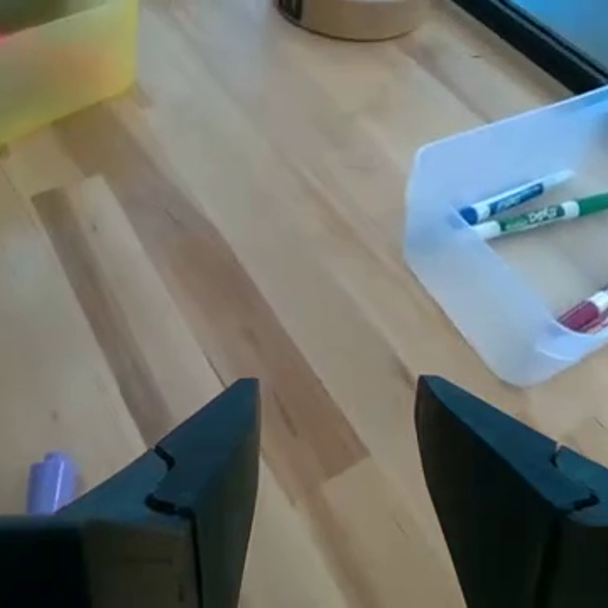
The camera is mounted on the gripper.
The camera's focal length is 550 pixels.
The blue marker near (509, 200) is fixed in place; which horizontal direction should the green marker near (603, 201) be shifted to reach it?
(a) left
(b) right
(a) left
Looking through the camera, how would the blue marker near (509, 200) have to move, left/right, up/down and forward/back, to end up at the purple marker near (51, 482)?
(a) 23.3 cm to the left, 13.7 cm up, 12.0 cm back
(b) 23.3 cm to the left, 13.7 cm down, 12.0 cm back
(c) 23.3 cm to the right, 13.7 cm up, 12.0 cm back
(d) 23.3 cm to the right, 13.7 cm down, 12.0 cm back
(b) 23.3 cm to the left, 13.7 cm down, 12.0 cm back
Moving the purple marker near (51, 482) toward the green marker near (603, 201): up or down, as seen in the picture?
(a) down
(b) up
(b) up
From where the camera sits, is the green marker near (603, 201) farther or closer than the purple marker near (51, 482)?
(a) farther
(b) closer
(a) farther
